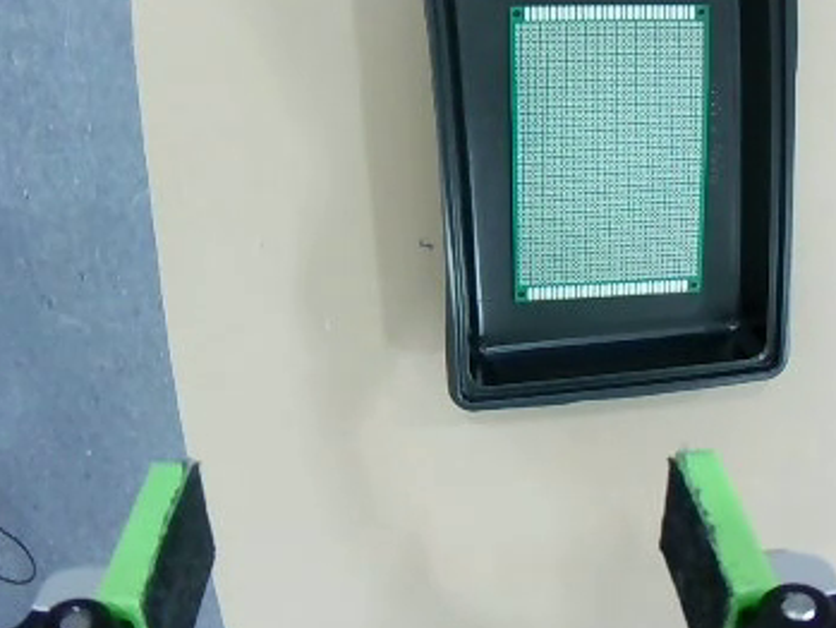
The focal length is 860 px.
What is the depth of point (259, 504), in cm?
38.1
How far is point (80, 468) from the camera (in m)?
1.373
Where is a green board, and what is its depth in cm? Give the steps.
Location: (609, 77)
Opposite edges: (609, 5), (609, 296)
Apparent size = 296 - 5 = 291 px
Real size ≈ 11.8 cm
Depth = focal length · real size / apparent size = 860 · 11.8 / 291 = 34.9 cm
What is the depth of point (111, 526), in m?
1.405
